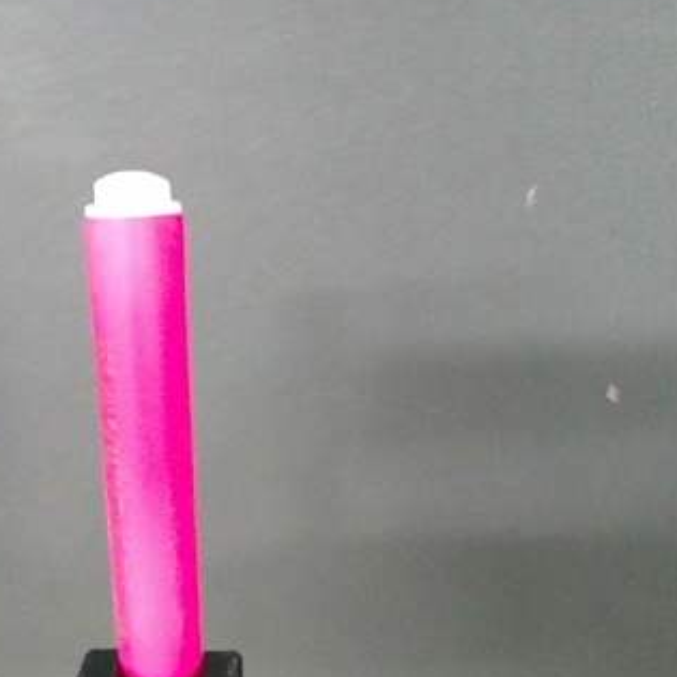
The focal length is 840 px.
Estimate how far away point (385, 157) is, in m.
0.274
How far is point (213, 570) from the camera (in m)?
0.316
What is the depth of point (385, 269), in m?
0.283
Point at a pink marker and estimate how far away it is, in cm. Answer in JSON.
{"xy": [136, 252], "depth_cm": 12.9}
